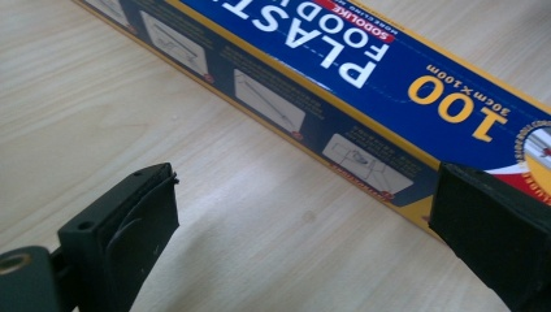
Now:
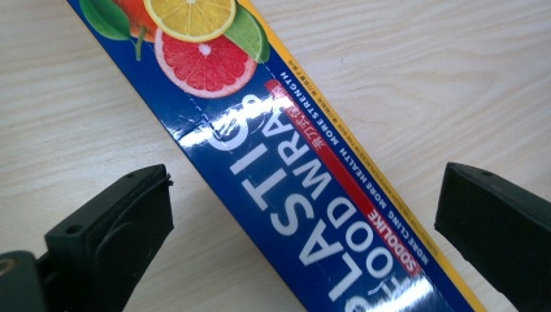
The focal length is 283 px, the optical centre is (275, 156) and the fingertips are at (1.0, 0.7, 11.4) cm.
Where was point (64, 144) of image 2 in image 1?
[75, 85]
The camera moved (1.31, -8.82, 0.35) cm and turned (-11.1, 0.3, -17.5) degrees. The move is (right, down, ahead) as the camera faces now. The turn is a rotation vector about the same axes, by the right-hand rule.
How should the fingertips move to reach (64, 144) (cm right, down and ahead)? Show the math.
Match in image 1: (75, 85)
Lens distortion: small
Without the rotation = (75, 85) rotated by (11.1, -0.3, 17.5) degrees = (96, -42)
Parallax in y = -42 - 144 = -186 px
Pixels from centre = -42 - 156 = -198 px
Depth = (focal length * move down - pixels from centre * move ahead) / parallax = (283 * (-8.82) - (-198) * 0.35) / (-186) = (-2496.06 - (-69.3)) / (-186) = -2426.76 / (-186) = 13.0 cm
Right of the camera = (x - centre x) * depth / focal length = (64 - 275) * 13.0 / 283 = -9.7 cm
Down from the camera = (y - centre y) * depth / focal length = (144 - 156) * 13.0 / 283 = -0.6 cm
Offset = (right, down, depth) - fingertips = (-9.7, -0.6, 13.0) - (1.0, 0.7, 11.4) = (-10.7, -1.3, 1.6) cm
Between the fingers? no
